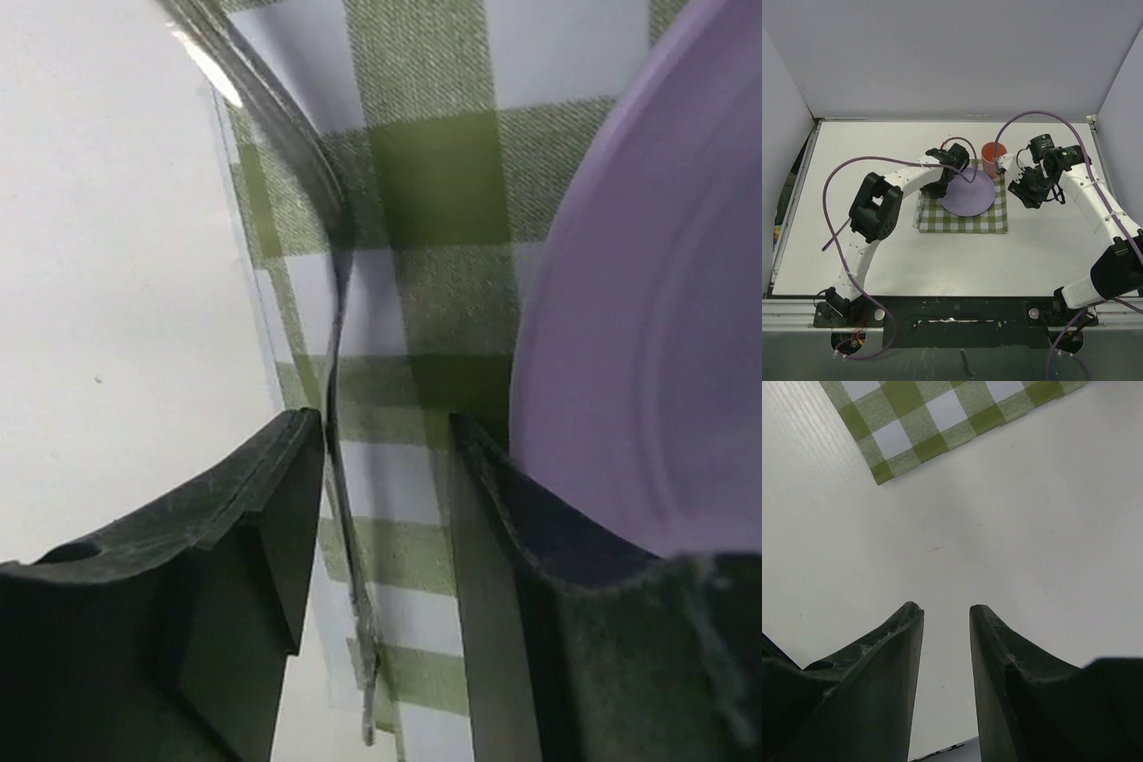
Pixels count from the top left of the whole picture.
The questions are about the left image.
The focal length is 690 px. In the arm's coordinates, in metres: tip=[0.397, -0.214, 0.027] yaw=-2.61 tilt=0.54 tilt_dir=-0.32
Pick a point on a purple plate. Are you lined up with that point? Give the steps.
Purple plate: pixel (746, 306)
Spot straight below the gripper: (395, 403)
Offset right in the image: about 0.065 m
Offset up in the image: about 0.037 m
Image right, in the arm's axes = (cos(yaw), sin(yaw)) = (cos(-2.61), sin(-2.61)) = (-0.862, -0.507)
Image up, in the arm's axes = (-sin(yaw), cos(yaw)) = (0.507, -0.862)
Move = offset right * image right + offset up * image up = 0.065 * (-0.862, -0.507) + 0.037 * (0.507, -0.862) = (-0.037, -0.065) m
Target = tip + move = (0.397, -0.214) + (-0.037, -0.065) = (0.360, -0.279) m
Length of the move = sqrt((-0.037)^2 + (-0.065)^2) = 0.075 m
Lined up (within 0.02 m)? 0.075 >= 0.02, so no
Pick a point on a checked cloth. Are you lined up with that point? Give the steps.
Checked cloth: pixel (439, 183)
Spot straight below the gripper: (395, 403)
Offset right in the image: about 0.010 m
Offset up in the image: about 0.051 m
Image right, in the arm's axes = (cos(yaw), sin(yaw)) = (cos(-2.61), sin(-2.61)) = (-0.862, -0.507)
Image up, in the arm's axes = (-sin(yaw), cos(yaw)) = (0.507, -0.862)
Move = offset right * image right + offset up * image up = 0.010 * (-0.862, -0.507) + 0.051 * (0.507, -0.862) = (0.017, -0.049) m
Target = tip + move = (0.397, -0.214) + (0.017, -0.049) = (0.414, -0.263) m
Length of the move = sqrt(0.017^2 + (-0.049)^2) = 0.052 m
Lined up (within 0.02 m)? 0.052 >= 0.02, so no
